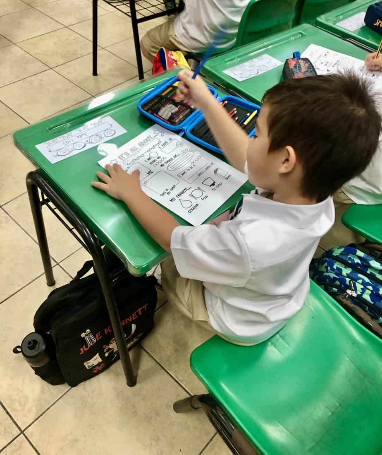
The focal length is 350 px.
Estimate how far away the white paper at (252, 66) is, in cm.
123.7
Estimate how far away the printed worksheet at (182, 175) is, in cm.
84.7
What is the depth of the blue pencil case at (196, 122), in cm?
96.4
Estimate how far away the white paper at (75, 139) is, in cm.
89.2
